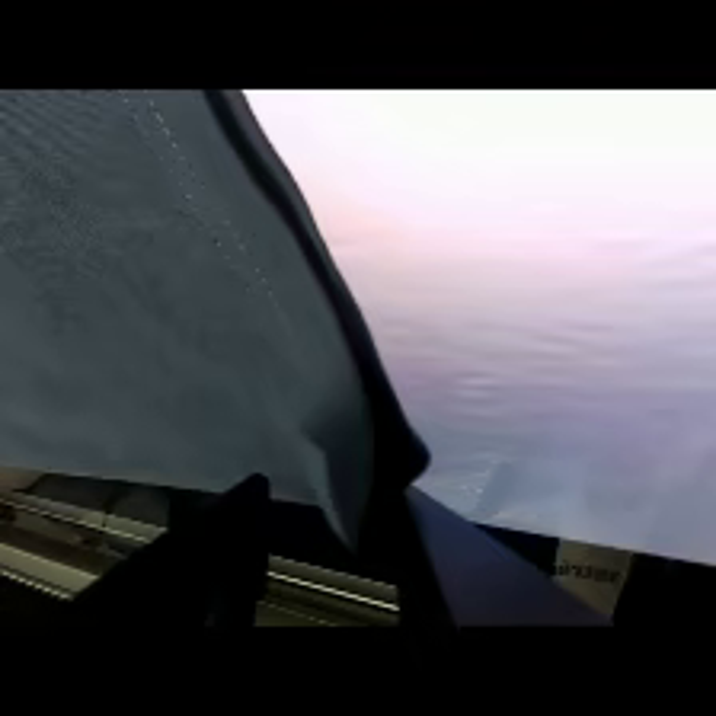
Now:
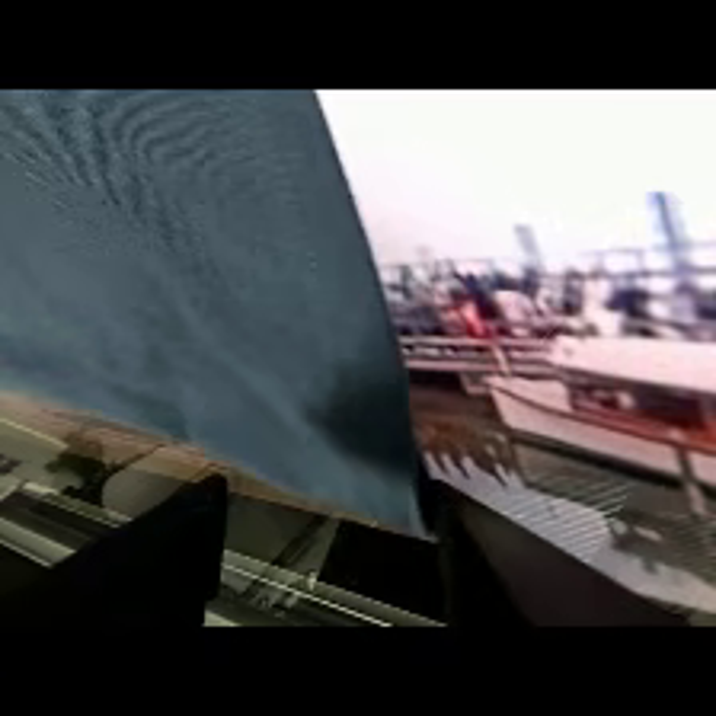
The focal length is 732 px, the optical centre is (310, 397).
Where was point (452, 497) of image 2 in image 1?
on the gripper
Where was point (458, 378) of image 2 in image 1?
moved
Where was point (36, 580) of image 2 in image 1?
on the gripper
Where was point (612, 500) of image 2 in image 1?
moved
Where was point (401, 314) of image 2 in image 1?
moved
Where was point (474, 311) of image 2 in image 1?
moved
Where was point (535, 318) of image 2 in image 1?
moved
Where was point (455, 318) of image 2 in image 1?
moved
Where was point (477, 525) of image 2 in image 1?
on the gripper
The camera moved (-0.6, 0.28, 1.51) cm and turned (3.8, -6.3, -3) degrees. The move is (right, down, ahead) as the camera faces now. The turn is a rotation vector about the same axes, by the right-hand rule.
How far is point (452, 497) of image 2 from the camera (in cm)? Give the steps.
Match in image 1: it moves with the camera, so can't triangulate
Estimated depth: about 15.1 cm
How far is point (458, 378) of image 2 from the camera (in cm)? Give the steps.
Match in image 1: it moved, so can't triangulate
Estimated depth: about 14.3 cm
